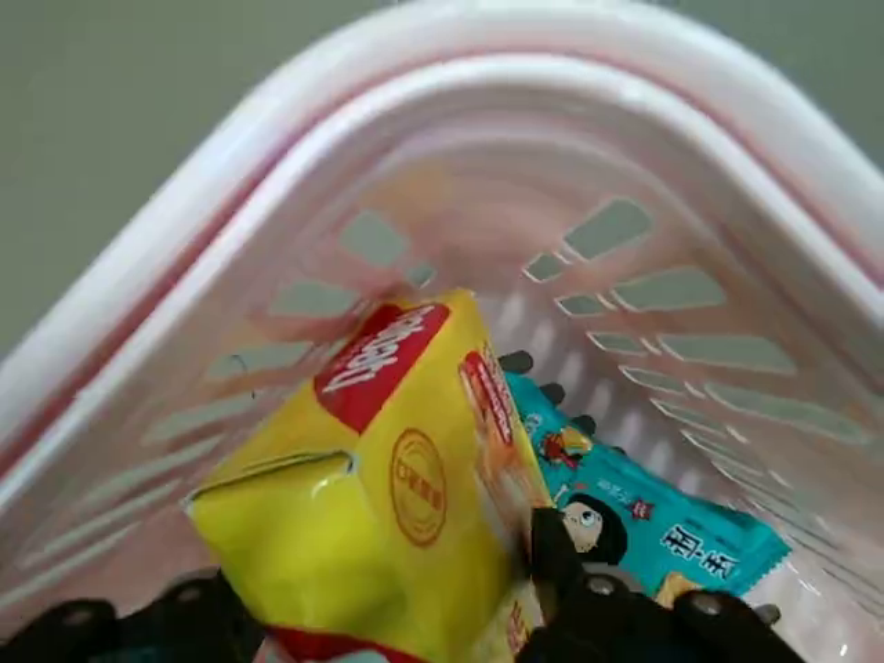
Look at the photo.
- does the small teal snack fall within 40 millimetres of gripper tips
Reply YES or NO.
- NO.
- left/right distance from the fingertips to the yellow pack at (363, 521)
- Left: 4 millimetres.
